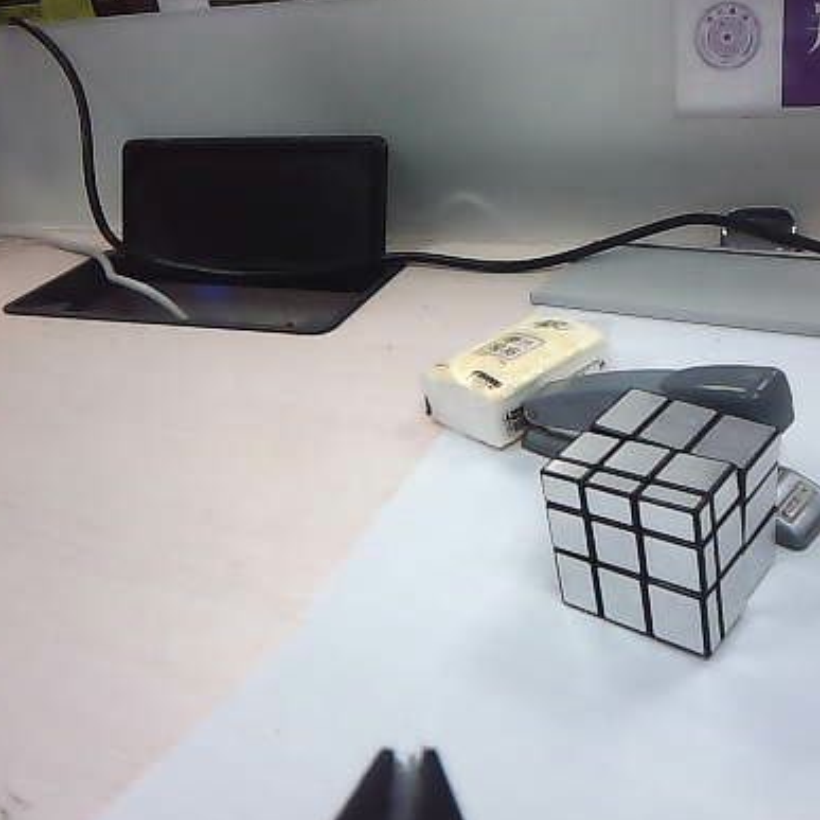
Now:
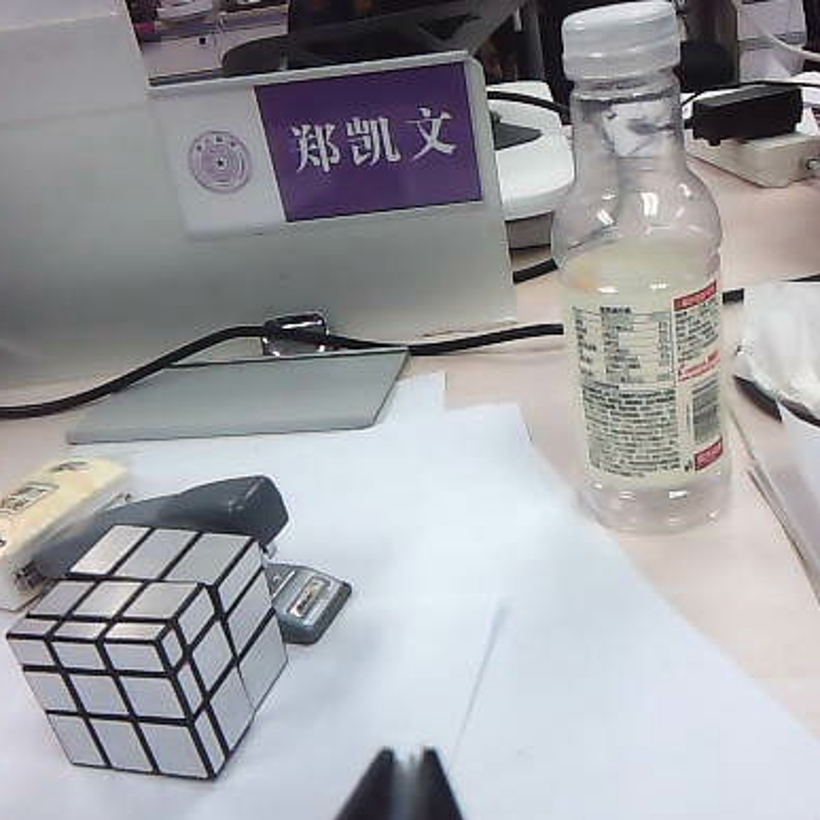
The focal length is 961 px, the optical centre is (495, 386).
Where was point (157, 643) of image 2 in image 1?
[695, 513]
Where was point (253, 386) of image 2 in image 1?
[716, 277]
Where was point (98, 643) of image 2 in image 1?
[633, 498]
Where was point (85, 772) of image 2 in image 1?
[576, 614]
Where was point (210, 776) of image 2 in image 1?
[706, 653]
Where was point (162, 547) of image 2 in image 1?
[683, 420]
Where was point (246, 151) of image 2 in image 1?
[758, 26]
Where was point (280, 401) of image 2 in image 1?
[743, 296]
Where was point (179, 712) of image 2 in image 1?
[695, 585]
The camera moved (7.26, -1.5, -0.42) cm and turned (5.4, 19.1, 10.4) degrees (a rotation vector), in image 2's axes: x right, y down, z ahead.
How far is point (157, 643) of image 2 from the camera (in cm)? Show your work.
Match in image 1: (695, 513)
Lens distortion: small
Corrected for the turn = (695, 513) rotated by (-5.4, -19.1, -10.4) degrees = (401, 595)
Shift in x = 401 − 157 = 244 px
Pixels from centre = 401 − 495 = -94 px
Depth = (focal length × move right − pixels from centre × move ahead) / shift = (961 × 7.26 − (-94) × (-0.42)) / 244 = (6976.86 − 39.48) / 244 = 6937.38 / 244 = 28.4 cm
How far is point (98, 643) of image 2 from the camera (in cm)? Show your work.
Match in image 1: (633, 498)
Lens distortion: small
Corrected for the turn = (633, 498) rotated by (-5.4, -19.1, -10.4) degrees = (338, 594)
Shift in x = 338 − 98 = 240 px
Pixels from centre = 338 − 495 = -157 px
Depth = (focal length × move right − pixels from centre × move ahead) / shift = (961 × 7.26 − (-157) × (-0.42)) / 240 = (6976.86 − 65.94) / 240 = 6910.92 / 240 = 28.8 cm
